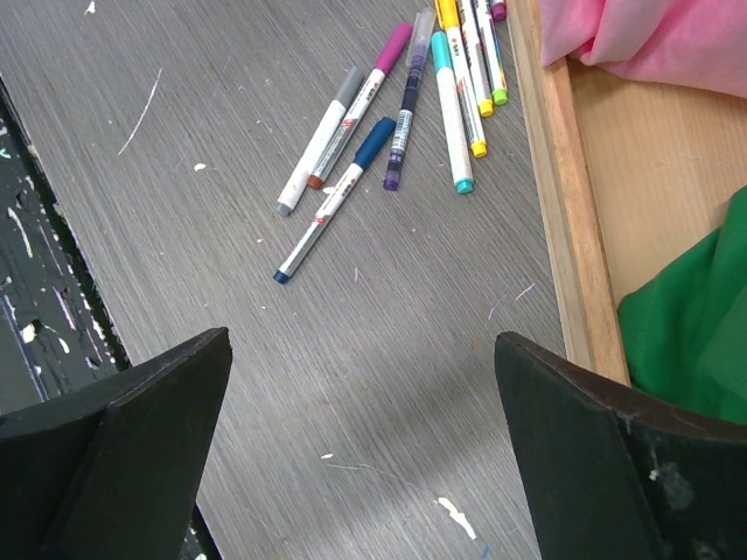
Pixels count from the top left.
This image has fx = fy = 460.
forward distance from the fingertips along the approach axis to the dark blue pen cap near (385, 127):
8.4 inches
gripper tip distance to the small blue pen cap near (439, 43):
10.6 inches
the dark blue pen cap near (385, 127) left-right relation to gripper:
Right
